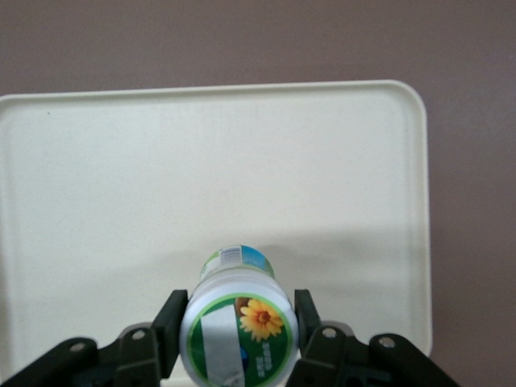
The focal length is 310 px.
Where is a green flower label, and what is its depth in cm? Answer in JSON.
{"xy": [240, 334], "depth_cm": 13.3}
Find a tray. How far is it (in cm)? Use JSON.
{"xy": [126, 185], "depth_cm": 27.4}
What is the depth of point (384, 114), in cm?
28.2
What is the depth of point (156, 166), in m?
0.274
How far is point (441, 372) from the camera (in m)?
0.086
